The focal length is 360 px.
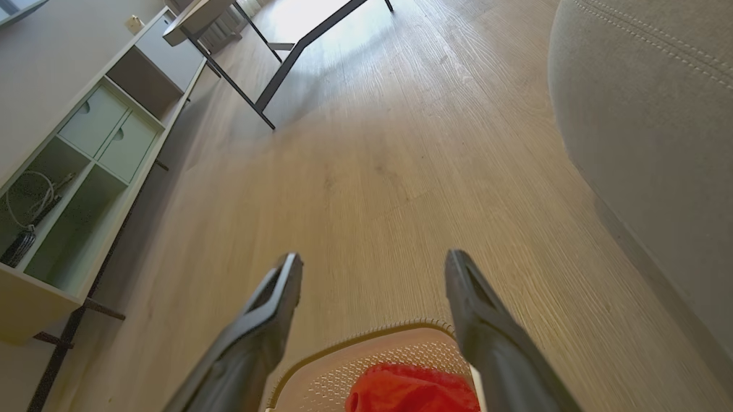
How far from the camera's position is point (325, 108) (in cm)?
129.0

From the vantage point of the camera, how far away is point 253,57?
224.9 cm

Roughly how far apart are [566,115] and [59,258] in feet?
5.748

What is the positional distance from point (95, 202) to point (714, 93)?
6.029 feet

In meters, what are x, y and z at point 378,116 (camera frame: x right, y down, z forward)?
(0.035, -0.270, 1.068)

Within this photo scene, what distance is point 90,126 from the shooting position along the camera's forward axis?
1373 mm

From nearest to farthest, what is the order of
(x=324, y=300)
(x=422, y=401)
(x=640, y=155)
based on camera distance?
1. (x=640, y=155)
2. (x=422, y=401)
3. (x=324, y=300)

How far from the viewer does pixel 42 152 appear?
1259 mm

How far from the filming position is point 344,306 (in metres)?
0.710

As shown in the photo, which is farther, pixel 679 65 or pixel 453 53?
pixel 453 53

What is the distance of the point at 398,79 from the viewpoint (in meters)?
1.120

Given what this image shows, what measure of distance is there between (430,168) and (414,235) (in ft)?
0.584

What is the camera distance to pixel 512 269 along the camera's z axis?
0.568 m

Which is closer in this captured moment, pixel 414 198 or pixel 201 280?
pixel 414 198

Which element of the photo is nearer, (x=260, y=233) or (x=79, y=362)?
(x=260, y=233)

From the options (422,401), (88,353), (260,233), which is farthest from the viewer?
(88,353)

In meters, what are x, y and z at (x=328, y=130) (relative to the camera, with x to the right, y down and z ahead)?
(-0.126, -0.250, 1.178)

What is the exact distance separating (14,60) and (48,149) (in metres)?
0.670

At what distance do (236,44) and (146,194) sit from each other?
1.567 metres

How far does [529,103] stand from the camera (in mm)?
760

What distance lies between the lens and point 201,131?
77.48 inches

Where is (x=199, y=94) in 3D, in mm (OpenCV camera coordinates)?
(-1174, -787, 2502)

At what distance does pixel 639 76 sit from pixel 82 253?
5.234 ft
